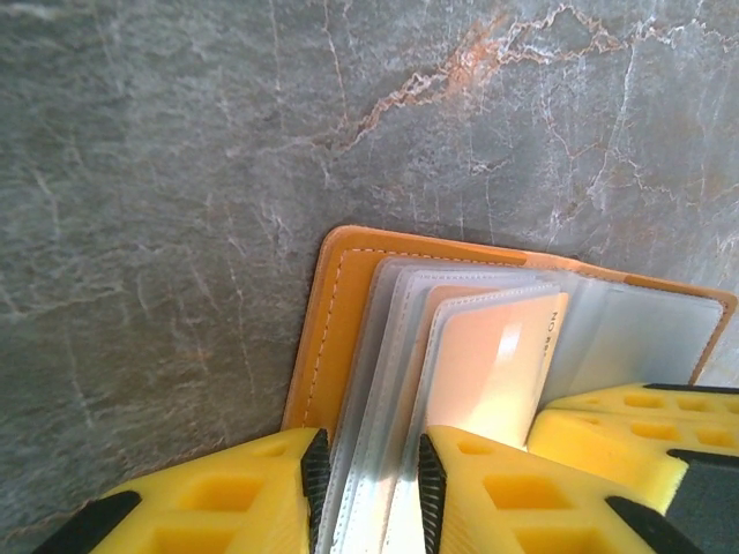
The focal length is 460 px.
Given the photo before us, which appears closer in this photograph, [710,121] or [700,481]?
[700,481]

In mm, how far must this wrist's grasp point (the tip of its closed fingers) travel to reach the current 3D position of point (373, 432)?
4

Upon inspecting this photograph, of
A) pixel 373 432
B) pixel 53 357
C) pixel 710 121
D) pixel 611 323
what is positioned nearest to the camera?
pixel 53 357

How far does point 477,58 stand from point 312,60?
3.7cm

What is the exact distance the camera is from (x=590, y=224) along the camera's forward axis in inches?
5.35

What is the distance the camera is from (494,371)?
10.9cm

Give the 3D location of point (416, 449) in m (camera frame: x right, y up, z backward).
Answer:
(0.011, -0.037, -0.098)

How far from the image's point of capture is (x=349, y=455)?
93mm

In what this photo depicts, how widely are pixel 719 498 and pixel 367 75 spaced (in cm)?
11.2

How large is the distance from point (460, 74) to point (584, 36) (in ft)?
0.140

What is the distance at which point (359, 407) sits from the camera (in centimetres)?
9.1

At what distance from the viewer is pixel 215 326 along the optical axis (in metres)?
0.074

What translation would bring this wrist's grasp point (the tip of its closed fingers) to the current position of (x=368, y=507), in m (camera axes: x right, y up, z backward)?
(0.000, -0.014, -0.003)

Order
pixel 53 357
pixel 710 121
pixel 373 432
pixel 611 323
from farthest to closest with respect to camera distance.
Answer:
pixel 710 121
pixel 611 323
pixel 373 432
pixel 53 357

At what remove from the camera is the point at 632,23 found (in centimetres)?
11.6

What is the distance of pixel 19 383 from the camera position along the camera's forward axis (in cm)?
6.0

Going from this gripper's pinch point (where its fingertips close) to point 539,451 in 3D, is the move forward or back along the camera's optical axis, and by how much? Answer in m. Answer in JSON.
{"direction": "forward", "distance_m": 0.034}

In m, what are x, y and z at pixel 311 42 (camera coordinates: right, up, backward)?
(-0.008, 0.036, -0.069)

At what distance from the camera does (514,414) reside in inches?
4.80

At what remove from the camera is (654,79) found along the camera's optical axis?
13.1 centimetres

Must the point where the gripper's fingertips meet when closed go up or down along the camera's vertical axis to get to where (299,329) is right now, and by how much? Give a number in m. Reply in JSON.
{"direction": "up", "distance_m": 0.025}

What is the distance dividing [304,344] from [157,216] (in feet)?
0.114

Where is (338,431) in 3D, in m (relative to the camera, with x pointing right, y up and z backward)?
(-0.005, -0.031, -0.093)

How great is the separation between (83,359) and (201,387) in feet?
0.062

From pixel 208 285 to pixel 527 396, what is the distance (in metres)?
0.092
